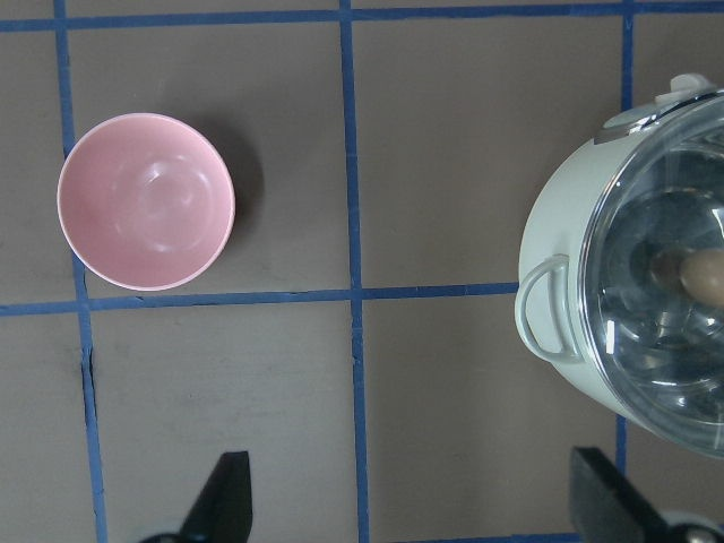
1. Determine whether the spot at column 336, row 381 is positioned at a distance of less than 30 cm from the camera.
No.
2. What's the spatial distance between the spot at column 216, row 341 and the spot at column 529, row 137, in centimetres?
About 32.9 cm.
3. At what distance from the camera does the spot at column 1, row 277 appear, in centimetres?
About 45.7 cm.
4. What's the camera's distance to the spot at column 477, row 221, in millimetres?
About 462 mm.
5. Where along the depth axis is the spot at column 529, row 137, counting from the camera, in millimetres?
About 456 mm.
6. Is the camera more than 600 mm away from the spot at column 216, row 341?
No.
